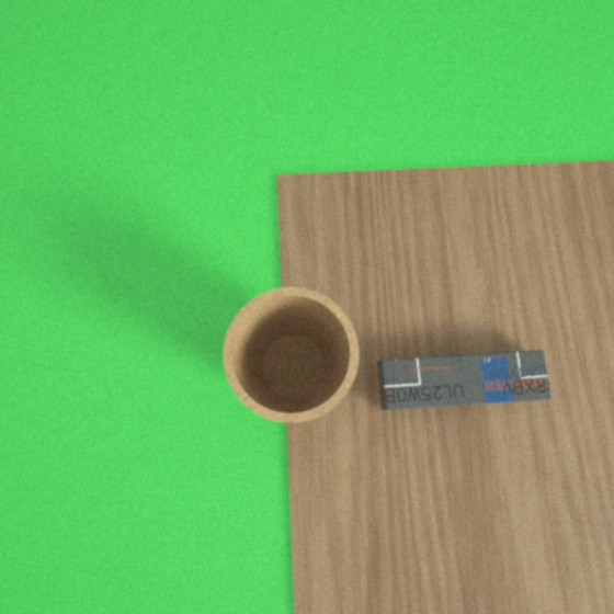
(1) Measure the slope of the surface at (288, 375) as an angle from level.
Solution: 0 degrees
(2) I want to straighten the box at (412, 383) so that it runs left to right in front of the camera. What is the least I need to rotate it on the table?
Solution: 4 degrees
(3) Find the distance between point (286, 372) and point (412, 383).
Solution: 0.07 metres
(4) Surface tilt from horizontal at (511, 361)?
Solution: 0 degrees
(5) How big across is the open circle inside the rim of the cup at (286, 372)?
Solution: 0.05 metres
